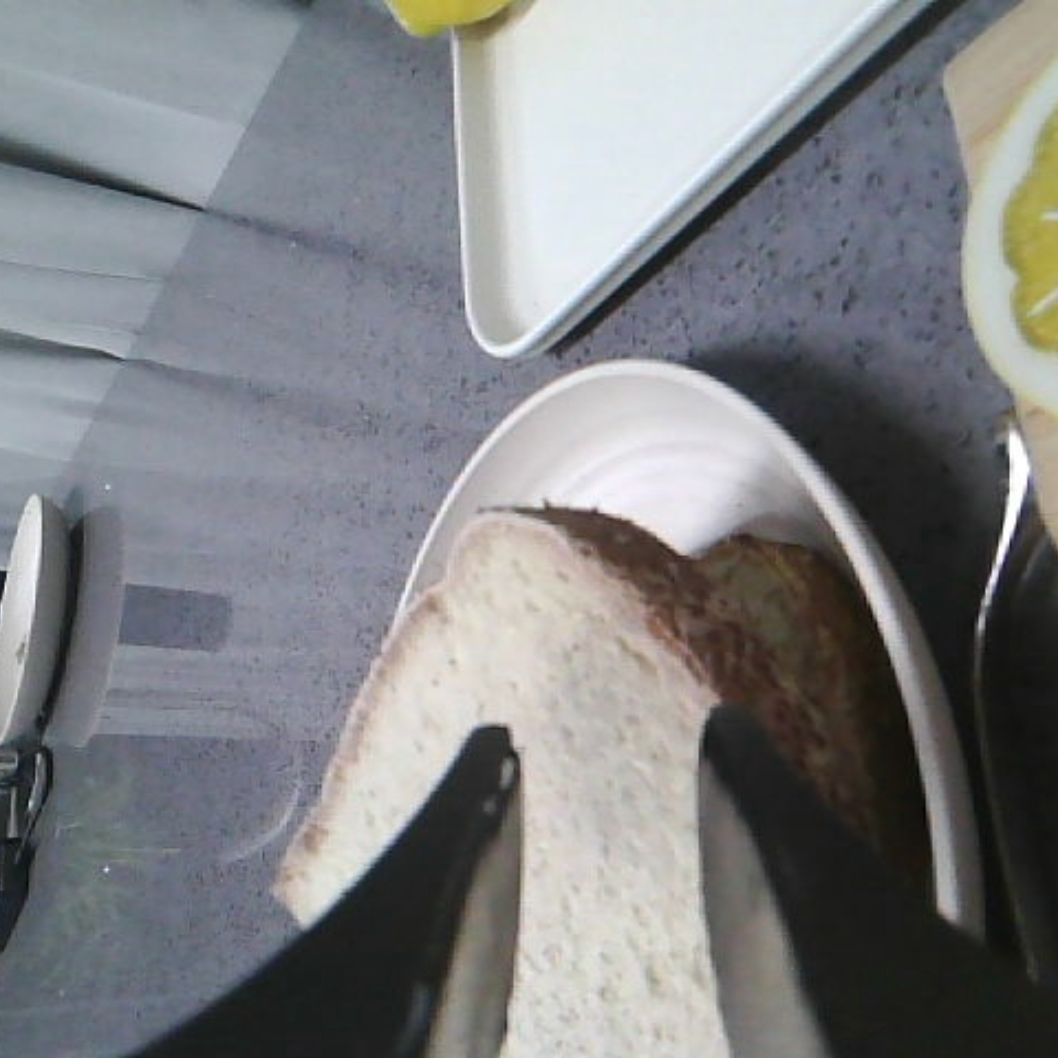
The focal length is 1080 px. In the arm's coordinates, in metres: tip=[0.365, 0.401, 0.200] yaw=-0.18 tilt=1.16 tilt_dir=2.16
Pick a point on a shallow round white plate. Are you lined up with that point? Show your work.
Shallow round white plate: at (651, 441)
Where the gripper would land if lowered vertically: (949, 815)
Error right in the picture: about -0.076 m
Error up in the picture: about 0.084 m
Picture right, in the arm's axes = (cos(yaw), sin(yaw)) = (cos(-0.18), sin(-0.18)) = (0.984, -0.179)
Picture up, in the arm's axes = (-sin(yaw), cos(yaw)) = (0.179, 0.984)
Move = error right * picture right + error up * picture up = -0.076 * (0.984, -0.179) + 0.084 * (0.179, 0.984) = (-0.060, 0.096) m
Goal = tip + move = (0.365, 0.401) + (-0.060, 0.096) = (0.305, 0.497) m
Distance to move = sqrt((-0.060)^2 + 0.096^2) = 0.113 m
Lined up (within 0.02 m)? 0.113 >= 0.02, so no
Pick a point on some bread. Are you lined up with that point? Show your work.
Bread: at (567, 629)
Where the gripper would land if lowered vertically: (949, 815)
Error right in the picture: about -0.043 m
Error up in the picture: about 0.031 m
Picture right, in the arm's axes = (cos(yaw), sin(yaw)) = (cos(-0.18), sin(-0.18)) = (0.984, -0.179)
Picture up, in the arm's axes = (-sin(yaw), cos(yaw)) = (0.179, 0.984)
Move = error right * picture right + error up * picture up = -0.043 * (0.984, -0.179) + 0.031 * (0.179, 0.984) = (-0.037, 0.038) m
Goal = tip + move = (0.365, 0.401) + (-0.037, 0.038) = (0.328, 0.439) m
Distance to move = sqrt((-0.037)^2 + 0.038^2) = 0.053 m
Lined up (within 0.02 m)? 0.053 >= 0.02, so no
